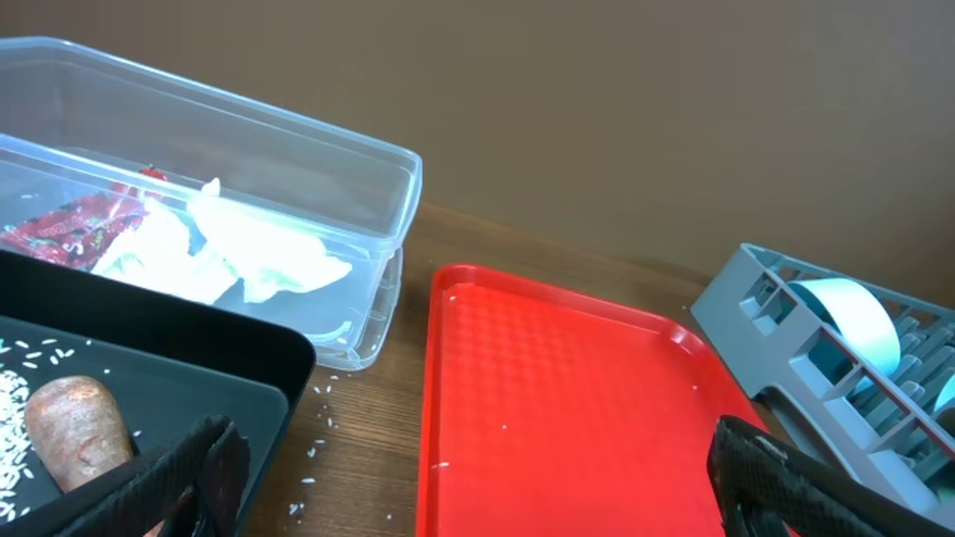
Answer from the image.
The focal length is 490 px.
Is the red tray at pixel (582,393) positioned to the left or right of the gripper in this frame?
It's right for the red tray at pixel (582,393).
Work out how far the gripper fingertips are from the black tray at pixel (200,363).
I estimate 26 cm.
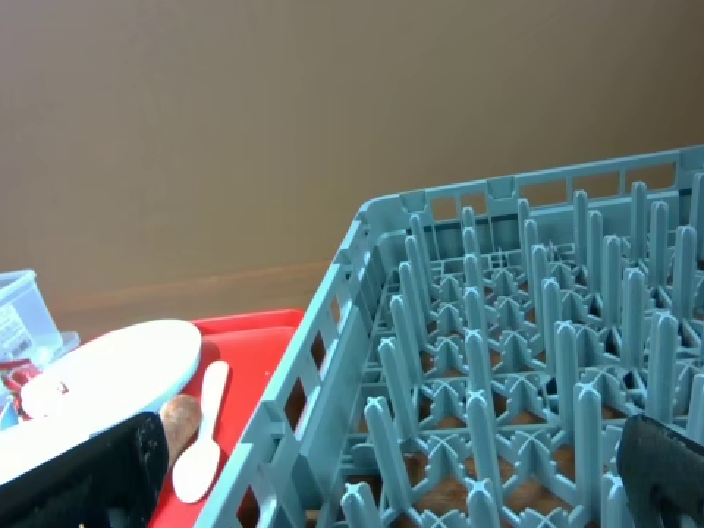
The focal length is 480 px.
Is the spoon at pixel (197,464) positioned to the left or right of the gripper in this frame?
It's left for the spoon at pixel (197,464).
